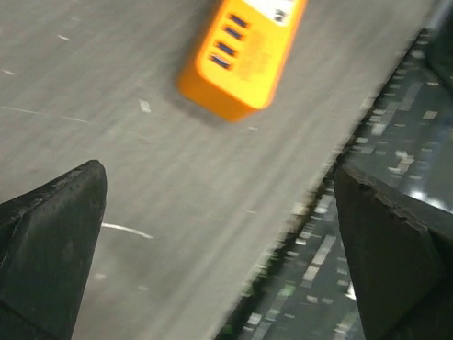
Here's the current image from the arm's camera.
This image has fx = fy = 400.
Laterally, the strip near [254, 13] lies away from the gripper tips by 20 mm to the right.
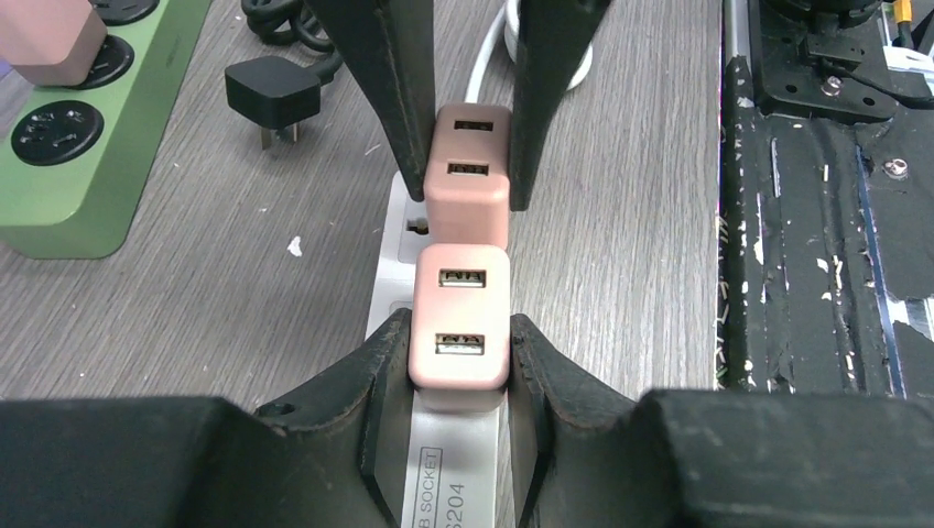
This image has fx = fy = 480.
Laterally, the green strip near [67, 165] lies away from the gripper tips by 168 mm to the left.
